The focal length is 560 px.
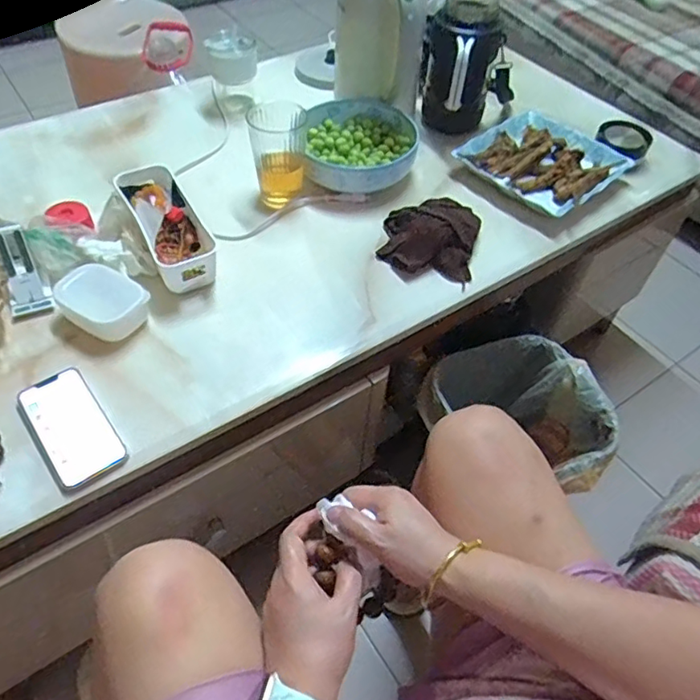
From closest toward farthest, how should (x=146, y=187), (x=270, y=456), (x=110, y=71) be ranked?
(x=146, y=187) → (x=270, y=456) → (x=110, y=71)

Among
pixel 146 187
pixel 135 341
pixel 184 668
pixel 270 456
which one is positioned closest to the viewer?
pixel 184 668

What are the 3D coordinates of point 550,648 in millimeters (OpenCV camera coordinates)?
(149, 221, 417)

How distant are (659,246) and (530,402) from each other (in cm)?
78.1

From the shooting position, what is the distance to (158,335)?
0.705 meters

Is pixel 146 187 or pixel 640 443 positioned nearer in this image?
pixel 146 187

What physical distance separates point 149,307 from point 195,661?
1.474 ft

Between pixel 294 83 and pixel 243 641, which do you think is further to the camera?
pixel 294 83

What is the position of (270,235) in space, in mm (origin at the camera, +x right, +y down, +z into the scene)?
(-118, -170, 834)

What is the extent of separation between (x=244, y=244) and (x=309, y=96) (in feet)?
1.379

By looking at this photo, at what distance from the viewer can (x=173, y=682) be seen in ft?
1.343

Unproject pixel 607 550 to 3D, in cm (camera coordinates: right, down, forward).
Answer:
(53.6, 41.9, 117.7)

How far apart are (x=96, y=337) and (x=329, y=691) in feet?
1.602

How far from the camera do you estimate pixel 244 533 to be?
3.390ft

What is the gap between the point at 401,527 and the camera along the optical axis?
1.529 feet

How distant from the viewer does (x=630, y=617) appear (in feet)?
1.296

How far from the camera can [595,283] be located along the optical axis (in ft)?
4.840

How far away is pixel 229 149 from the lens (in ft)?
3.143

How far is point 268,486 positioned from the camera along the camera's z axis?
104.0 centimetres

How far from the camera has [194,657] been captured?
1.374 feet

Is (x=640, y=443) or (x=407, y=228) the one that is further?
(x=640, y=443)

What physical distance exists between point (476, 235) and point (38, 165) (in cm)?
70.3

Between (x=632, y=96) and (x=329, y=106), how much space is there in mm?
884
